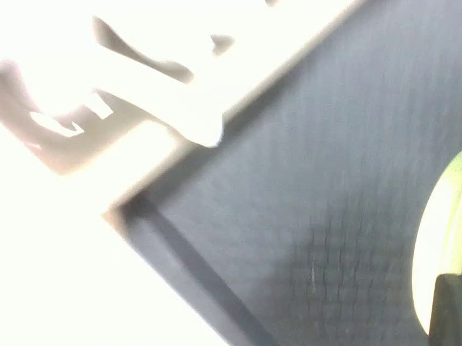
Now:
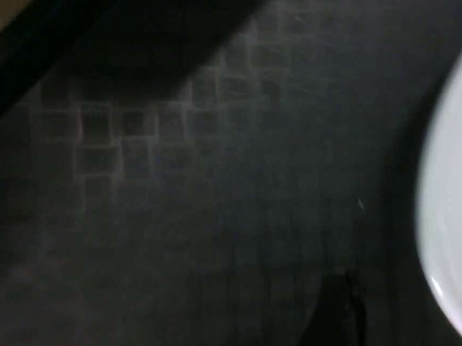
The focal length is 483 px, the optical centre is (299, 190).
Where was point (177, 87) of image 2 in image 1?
out of view
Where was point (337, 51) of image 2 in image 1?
out of view
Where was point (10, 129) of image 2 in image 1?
out of view
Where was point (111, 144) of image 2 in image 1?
out of view
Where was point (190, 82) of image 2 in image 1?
out of view
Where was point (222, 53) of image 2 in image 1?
out of view
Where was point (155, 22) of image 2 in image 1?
out of view
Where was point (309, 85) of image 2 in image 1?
out of view
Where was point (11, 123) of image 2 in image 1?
out of view
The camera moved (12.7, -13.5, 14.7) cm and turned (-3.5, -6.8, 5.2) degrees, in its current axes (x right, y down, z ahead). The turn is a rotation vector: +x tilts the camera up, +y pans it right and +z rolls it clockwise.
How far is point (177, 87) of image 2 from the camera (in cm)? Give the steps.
Same point in image 1: out of view, so can't triangulate
Depth ≈ 14.4 cm
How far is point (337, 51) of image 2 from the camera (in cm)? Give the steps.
Same point in image 1: out of view, so can't triangulate
Depth ≈ 15.7 cm
